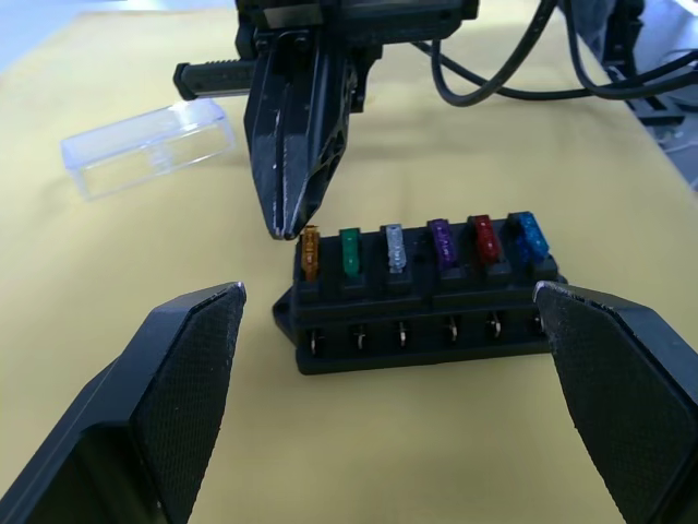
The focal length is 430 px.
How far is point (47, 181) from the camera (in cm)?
26.8
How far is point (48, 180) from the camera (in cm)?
26.9
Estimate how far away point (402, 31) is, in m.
0.154
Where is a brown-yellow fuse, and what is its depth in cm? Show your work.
Position in the image: (311, 251)
Edges: (309, 226), (309, 281)
Span in pixels = 281 − 226 = 55 px
Actual span ≈ 2.0 cm
Distance from the camera = focal length × actual span ÷ span in pixels = 430 × 2.0 ÷ 55 = 15.6 cm
